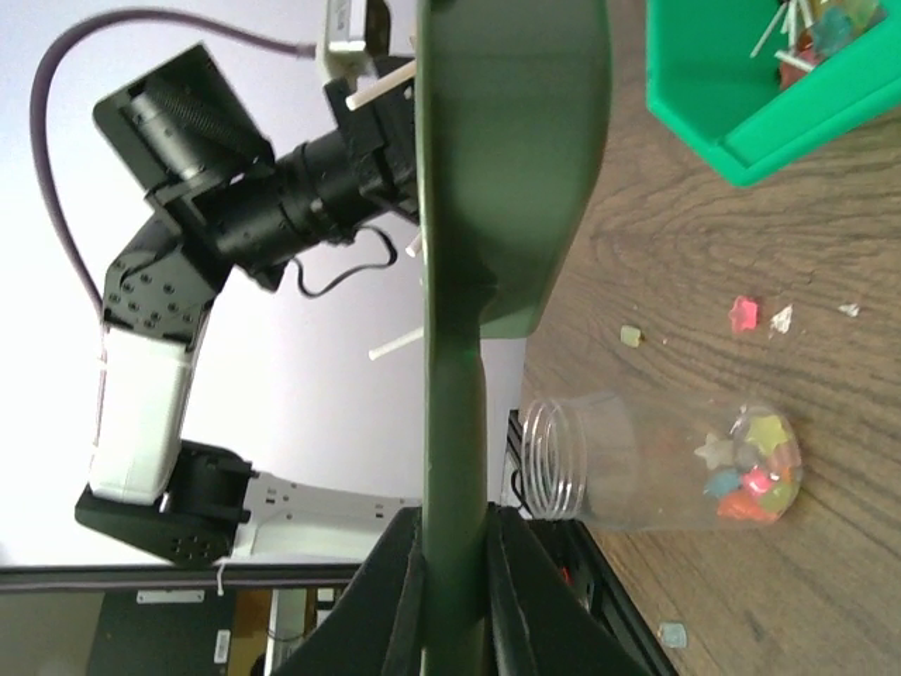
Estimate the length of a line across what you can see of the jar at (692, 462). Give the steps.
Real size ≈ 14.0 cm
Edge pixels: (523, 458), (801, 465)
Size in the image = √((801 - 523)² + (465 - 458)²) = 278 px
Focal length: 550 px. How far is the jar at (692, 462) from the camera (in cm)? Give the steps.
Depth = focal length × real size / size in the image = 550 × 14.0 / 278 = 27.7 cm
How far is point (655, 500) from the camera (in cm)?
27.2
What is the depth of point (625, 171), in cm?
49.0
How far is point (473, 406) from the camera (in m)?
0.085
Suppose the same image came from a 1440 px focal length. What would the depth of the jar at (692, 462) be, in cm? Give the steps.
Depth = focal length × real size / size in the image = 1440 × 14.0 / 278 = 72.5 cm
